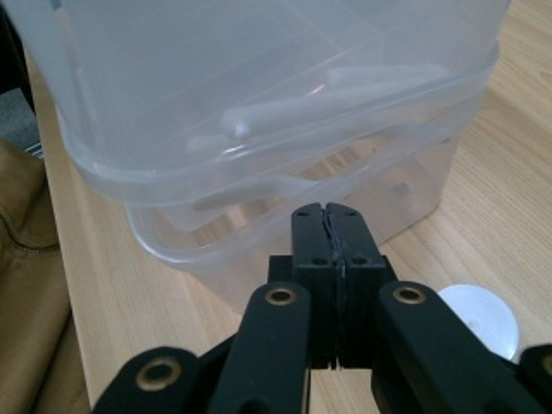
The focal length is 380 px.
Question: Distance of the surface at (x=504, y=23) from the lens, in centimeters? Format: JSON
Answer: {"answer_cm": 34.3}

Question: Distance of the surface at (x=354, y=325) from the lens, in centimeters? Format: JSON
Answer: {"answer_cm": 7.9}

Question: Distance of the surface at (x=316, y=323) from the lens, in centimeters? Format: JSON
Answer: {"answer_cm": 7.9}

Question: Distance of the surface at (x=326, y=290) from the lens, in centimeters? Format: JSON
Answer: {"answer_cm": 7.9}

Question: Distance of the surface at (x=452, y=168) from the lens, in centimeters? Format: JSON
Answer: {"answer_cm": 27.1}

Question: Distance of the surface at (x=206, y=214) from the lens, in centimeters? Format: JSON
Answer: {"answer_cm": 15.4}

